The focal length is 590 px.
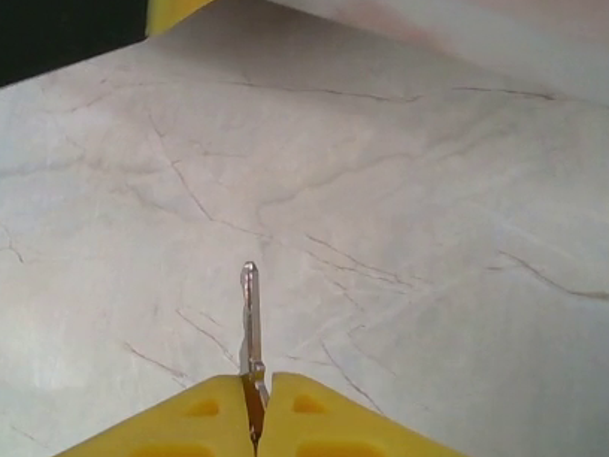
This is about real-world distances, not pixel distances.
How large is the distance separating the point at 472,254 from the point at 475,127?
3.6cm

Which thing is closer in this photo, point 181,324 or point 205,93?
point 181,324

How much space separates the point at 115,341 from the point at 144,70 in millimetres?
109

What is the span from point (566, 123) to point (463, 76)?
0.104ft

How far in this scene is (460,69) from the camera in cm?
17.4

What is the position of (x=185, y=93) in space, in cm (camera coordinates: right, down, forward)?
(-4.5, -5.1, 21.7)

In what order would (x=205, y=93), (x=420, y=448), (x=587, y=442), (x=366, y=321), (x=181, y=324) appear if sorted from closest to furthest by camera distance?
(x=420, y=448) < (x=587, y=442) < (x=366, y=321) < (x=181, y=324) < (x=205, y=93)

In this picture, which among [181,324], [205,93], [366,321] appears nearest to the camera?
[366,321]

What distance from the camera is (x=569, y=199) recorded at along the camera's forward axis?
5.90 inches

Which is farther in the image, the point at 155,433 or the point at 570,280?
the point at 570,280

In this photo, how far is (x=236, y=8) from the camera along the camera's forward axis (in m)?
0.221

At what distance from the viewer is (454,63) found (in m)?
0.175

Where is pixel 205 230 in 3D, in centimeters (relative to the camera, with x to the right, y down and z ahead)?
(-3.3, 0.1, 19.2)

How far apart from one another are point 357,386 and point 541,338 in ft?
0.149

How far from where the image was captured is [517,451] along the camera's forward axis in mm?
137

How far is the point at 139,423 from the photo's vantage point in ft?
0.249

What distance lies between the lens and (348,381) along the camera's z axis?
6.17 inches

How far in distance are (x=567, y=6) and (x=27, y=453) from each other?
20.0 centimetres

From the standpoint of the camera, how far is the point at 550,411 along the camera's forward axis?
0.137m

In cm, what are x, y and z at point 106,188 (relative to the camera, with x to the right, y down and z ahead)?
(-7.6, -1.5, 21.8)

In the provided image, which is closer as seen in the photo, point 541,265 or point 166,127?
point 541,265

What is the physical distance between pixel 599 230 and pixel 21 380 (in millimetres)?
187

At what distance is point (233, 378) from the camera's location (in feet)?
0.297
